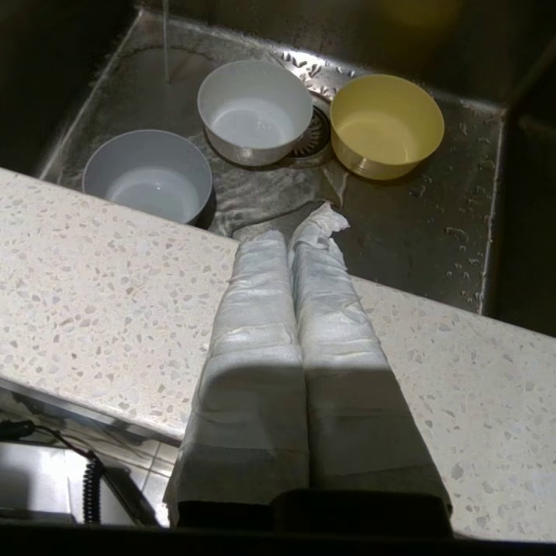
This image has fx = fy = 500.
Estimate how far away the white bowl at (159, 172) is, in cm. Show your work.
Physical size: about 12.0 cm
Endpoints: (94, 152), (211, 189)
Size in pixels = sqrt((211 - 94)^2 + (189 - 152)^2) = 123 px
Depth = focal length * physical size / size in pixels = 500 * 12.0 / 123 = 48.8 cm
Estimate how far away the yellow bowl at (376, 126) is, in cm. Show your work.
Physical size: about 11.6 cm
Endpoints: (332, 130), (443, 122)
Size in pixels = sqrt((443 - 332)^2 + (130 - 122)^2) = 111 px
Depth = focal length * physical size / size in pixels = 500 * 11.6 / 111 = 52.3 cm
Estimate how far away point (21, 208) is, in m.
0.246
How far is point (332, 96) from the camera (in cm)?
58.1
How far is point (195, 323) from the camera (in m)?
0.226
